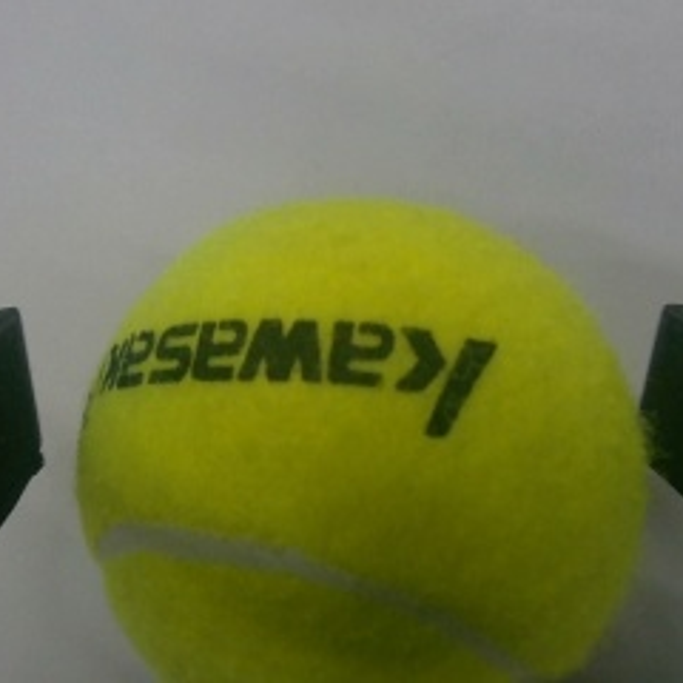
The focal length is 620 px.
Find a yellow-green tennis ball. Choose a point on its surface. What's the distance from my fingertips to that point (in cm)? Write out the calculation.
Where the fingertips would meet: at (341, 377), depth ≈ 11.2 cm
Yellow-green tennis ball: at (362, 448), depth ≈ 5.0 cm
Ahead = object depth − fingertip depth = 5.0 − 11.2 = -6.2 cm
Right of the fingertips ≈ -0.3 cm
Down from the fingertips ≈ 0.2 cm
Total distance = √(ahead² + right² + down²) = √((-6.2)² + (-0.3)² + 0.2²) = 6.2 cm
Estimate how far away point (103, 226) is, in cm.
14.0
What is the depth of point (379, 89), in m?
0.140
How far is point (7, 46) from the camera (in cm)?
16.3
